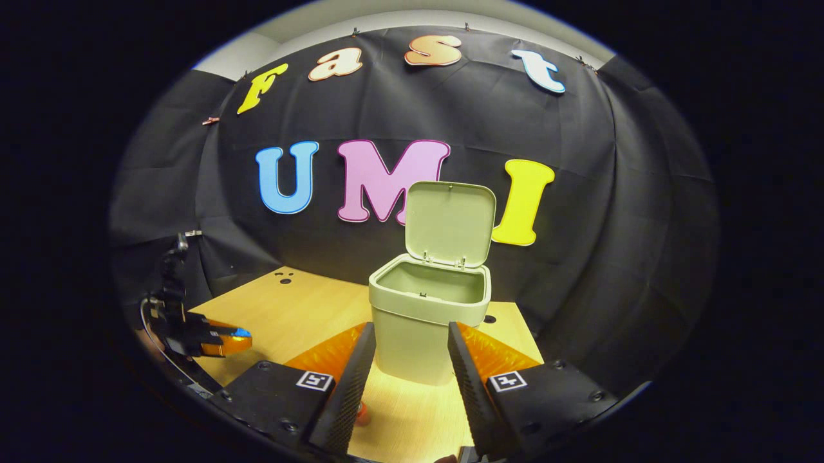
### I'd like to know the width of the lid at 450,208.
19.3 cm

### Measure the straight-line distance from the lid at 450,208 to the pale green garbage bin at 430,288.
23.5 cm

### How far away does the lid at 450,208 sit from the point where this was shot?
42.7 cm

